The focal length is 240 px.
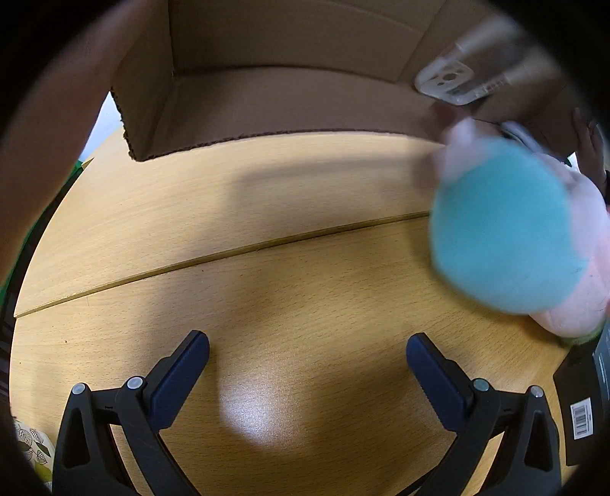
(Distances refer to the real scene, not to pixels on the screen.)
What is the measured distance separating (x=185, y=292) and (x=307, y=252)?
83 millimetres

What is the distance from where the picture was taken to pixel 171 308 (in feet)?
0.414

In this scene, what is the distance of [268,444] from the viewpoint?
85mm

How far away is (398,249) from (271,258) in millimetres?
87

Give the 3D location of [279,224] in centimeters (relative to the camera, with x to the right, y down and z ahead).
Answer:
(-1.9, -2.7, 15.9)

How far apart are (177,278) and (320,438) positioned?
12.7 centimetres

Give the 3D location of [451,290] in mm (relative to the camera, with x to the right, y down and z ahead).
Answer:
(97, 17, 135)

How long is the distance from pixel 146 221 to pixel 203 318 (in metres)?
0.114

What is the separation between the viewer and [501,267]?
80 millimetres

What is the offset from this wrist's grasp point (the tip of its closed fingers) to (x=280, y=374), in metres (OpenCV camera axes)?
(-0.013, 0.020, -0.024)

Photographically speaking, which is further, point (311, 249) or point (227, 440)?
point (311, 249)

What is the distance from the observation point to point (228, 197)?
0.177m

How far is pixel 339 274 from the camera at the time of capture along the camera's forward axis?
0.467 ft

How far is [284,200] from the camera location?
0.173m

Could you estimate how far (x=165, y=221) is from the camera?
0.166 m

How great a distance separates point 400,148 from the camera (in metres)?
0.237

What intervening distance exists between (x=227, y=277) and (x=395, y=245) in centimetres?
11.5

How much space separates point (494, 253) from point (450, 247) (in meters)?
0.030

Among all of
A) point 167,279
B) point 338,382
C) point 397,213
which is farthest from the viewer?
point 397,213

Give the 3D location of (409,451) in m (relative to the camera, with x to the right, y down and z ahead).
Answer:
(0.051, 0.093, 0.080)

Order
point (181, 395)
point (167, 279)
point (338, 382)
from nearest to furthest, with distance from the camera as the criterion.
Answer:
1. point (181, 395)
2. point (338, 382)
3. point (167, 279)

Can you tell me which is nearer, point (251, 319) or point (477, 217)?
point (477, 217)

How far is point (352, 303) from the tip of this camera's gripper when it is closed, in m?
0.029

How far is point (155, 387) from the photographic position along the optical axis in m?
0.062

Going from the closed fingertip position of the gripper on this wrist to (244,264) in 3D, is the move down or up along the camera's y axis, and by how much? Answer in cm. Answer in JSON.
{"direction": "up", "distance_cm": 3.5}

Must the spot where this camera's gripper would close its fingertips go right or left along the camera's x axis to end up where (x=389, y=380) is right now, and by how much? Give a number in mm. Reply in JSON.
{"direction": "right", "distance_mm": 43}

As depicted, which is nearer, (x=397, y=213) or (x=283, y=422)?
(x=283, y=422)
